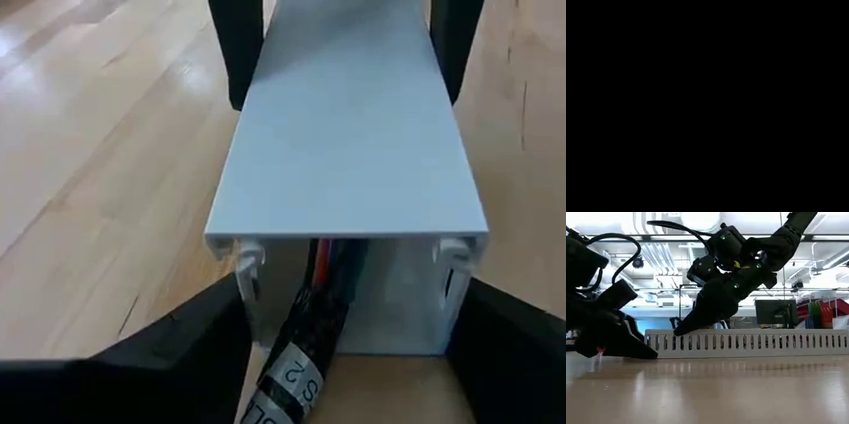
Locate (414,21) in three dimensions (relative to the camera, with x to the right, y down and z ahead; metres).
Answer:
(0.042, -0.061, 0.119)

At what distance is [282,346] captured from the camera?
0.095 metres

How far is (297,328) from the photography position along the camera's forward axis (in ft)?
0.317

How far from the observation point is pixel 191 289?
5.29 inches

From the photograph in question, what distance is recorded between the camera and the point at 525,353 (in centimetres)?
6.3

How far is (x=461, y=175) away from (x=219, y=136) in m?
0.136

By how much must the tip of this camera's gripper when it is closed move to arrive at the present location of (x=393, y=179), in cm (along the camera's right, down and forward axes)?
(0.3, -2.7, -3.5)

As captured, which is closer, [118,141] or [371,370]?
[371,370]

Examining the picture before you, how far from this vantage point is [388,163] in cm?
7.6

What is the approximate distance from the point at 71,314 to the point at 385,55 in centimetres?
13.3

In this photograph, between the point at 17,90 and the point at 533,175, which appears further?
the point at 17,90

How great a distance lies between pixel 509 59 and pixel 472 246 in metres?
0.180

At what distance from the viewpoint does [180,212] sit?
6.27 inches

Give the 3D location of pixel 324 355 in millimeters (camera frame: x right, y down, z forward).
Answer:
(11, 37, 97)

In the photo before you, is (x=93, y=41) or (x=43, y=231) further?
(x=93, y=41)

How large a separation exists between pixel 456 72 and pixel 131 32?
0.849ft

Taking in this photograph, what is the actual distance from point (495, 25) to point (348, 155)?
0.207 meters

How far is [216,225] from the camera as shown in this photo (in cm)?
7.0

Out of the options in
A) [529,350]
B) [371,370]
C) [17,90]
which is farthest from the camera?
[17,90]

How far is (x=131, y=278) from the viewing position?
142 mm

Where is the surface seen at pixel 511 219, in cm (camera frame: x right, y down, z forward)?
(8.3, 0.3, 13.3)

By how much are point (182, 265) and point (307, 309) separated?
61 millimetres

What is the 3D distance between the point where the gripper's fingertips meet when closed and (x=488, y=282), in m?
0.049

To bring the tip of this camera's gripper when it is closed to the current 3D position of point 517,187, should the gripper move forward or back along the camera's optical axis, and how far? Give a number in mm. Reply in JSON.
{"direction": "forward", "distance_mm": 33}

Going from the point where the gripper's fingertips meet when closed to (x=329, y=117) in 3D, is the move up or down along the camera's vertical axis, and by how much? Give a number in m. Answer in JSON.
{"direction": "up", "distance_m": 0.042}

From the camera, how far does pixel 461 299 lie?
0.076m

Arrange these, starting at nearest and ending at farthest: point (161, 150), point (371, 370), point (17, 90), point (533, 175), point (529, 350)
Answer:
point (529, 350) < point (371, 370) < point (533, 175) < point (161, 150) < point (17, 90)
